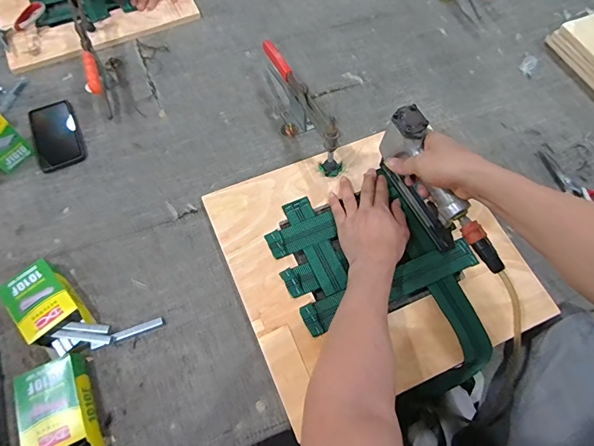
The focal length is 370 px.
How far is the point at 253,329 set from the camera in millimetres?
545

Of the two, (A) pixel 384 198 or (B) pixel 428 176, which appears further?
(A) pixel 384 198

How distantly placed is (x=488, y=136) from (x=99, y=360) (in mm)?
752

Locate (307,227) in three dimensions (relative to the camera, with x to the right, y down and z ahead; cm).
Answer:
(1.8, 0.7, 61.3)

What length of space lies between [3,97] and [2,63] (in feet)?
0.364

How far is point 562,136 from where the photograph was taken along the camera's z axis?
69.3cm

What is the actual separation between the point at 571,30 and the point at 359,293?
74.0 centimetres

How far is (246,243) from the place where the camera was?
606 millimetres

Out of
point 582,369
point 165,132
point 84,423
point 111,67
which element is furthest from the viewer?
point 111,67

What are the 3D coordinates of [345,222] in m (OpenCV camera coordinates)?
(0.078, -0.001, 0.592)

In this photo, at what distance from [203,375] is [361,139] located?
47.7 cm

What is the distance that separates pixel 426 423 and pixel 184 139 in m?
0.868

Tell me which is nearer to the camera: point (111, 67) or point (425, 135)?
point (425, 135)

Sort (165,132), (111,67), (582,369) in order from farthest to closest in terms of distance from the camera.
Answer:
1. (111,67)
2. (165,132)
3. (582,369)

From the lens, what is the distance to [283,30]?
0.847 m

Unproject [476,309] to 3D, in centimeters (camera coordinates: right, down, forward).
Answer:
(26.6, 12.7, 54.8)

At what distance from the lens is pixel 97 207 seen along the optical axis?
0.658m

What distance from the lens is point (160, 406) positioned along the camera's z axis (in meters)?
0.515

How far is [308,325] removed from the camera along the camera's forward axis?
54.2 cm

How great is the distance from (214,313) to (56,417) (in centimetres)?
22.9

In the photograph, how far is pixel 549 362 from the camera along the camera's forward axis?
0.566 metres

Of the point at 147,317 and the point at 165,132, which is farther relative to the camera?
the point at 165,132

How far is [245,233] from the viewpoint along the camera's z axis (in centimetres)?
61.3
